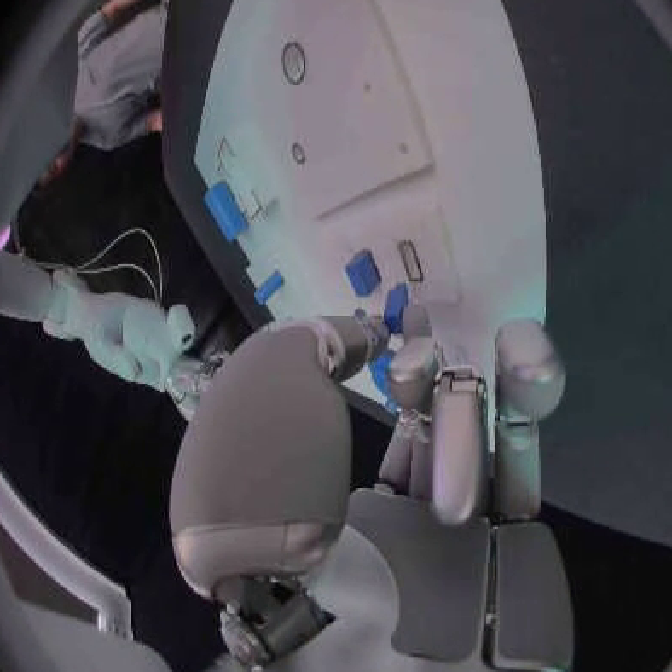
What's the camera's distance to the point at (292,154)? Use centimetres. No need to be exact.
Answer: 15 centimetres
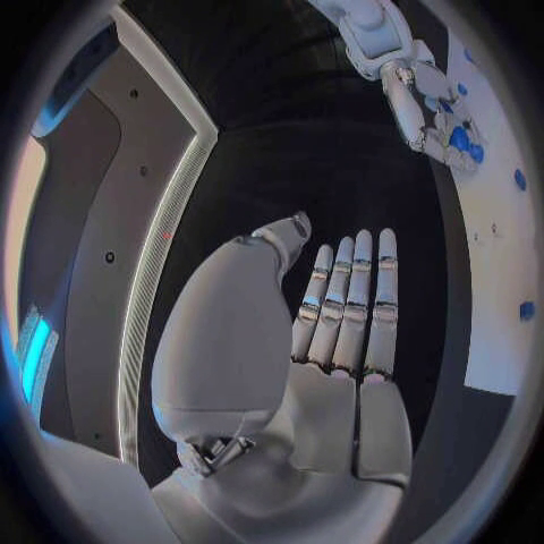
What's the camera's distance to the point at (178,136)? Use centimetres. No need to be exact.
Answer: 106 centimetres
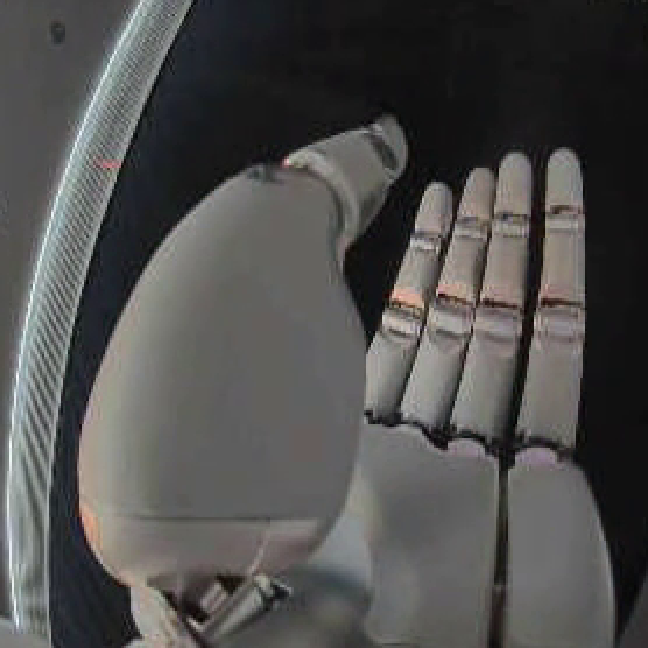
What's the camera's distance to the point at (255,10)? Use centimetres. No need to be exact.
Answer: 86 centimetres
